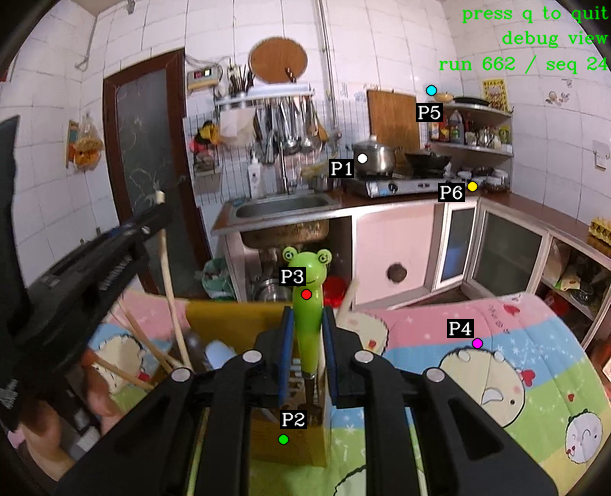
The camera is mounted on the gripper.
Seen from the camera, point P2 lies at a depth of 13.5 centimeters.
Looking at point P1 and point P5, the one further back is point P5.
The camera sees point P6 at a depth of 141.0 centimeters.
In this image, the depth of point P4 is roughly 26.4 centimeters.
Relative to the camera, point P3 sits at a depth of 11.6 centimeters.
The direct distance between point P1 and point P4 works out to 108.7 centimeters.
